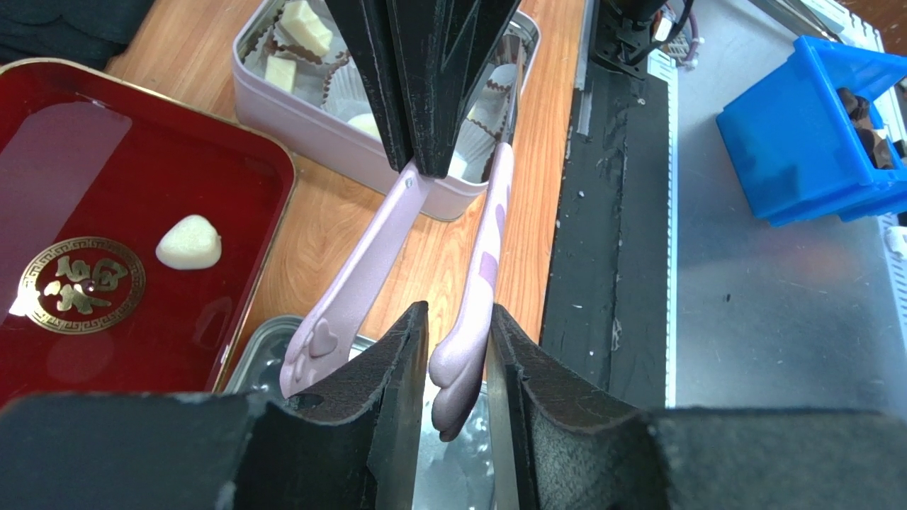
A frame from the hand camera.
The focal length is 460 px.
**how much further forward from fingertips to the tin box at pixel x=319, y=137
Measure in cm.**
17.0 centimeters

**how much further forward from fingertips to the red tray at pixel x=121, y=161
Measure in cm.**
14.0 centimeters

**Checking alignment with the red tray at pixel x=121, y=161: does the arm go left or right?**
left

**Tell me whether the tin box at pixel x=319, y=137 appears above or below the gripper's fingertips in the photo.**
above

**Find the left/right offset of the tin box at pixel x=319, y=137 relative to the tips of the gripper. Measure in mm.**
91 millimeters to the left

